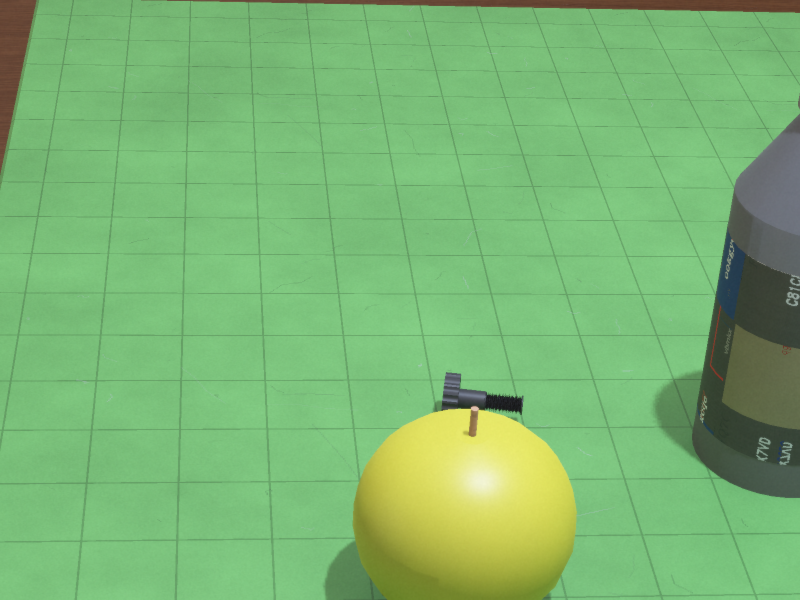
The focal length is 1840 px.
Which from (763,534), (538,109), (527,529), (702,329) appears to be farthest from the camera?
(538,109)

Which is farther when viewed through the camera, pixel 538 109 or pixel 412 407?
pixel 538 109

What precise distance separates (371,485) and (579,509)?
0.361 ft

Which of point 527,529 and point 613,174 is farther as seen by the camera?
point 613,174

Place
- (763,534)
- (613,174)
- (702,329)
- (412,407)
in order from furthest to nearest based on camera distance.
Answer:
(613,174) → (702,329) → (412,407) → (763,534)

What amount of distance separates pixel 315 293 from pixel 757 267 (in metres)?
0.217

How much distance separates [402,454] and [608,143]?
379mm

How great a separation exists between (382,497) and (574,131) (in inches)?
15.60

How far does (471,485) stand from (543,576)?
0.039 metres

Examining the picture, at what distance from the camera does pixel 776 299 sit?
646 millimetres

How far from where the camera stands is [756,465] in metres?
0.681

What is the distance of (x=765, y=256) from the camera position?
25.29 inches

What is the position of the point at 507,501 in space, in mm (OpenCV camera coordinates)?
(34, 63, 576)

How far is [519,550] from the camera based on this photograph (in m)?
0.577

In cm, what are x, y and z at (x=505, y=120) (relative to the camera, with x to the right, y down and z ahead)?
(5.4, -9.2, 94.7)

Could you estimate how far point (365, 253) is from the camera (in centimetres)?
82.3

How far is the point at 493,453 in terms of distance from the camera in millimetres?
585

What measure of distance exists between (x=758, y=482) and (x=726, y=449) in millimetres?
17

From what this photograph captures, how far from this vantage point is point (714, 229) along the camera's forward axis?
0.860 meters

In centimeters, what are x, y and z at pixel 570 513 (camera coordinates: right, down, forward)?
(5.5, 6.9, 59.5)

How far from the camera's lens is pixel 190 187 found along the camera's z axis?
34.11 inches

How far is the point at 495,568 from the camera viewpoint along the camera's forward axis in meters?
0.575
